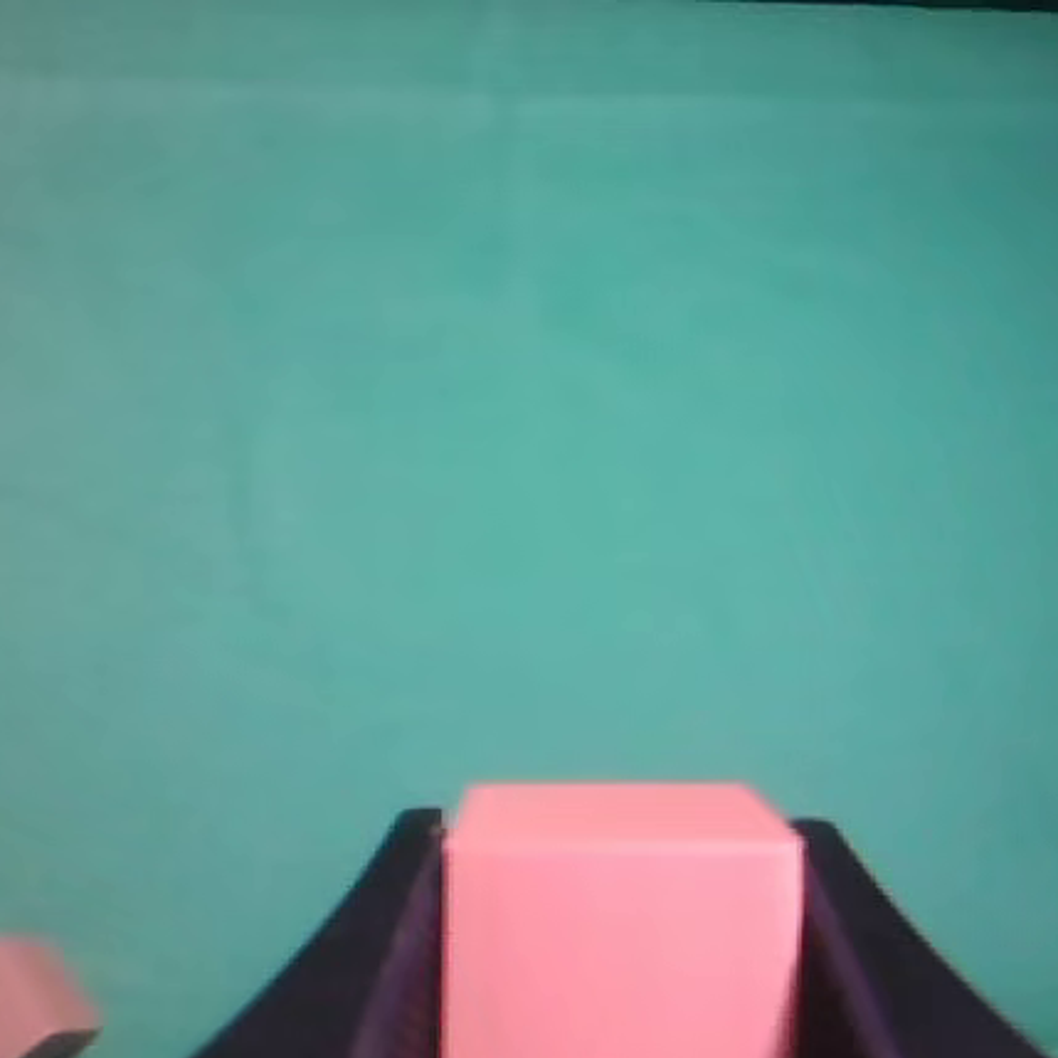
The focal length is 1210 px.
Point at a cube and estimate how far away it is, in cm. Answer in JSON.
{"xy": [625, 918], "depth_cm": 9.9}
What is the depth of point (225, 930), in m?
0.343
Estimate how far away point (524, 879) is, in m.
0.099
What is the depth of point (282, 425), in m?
0.398
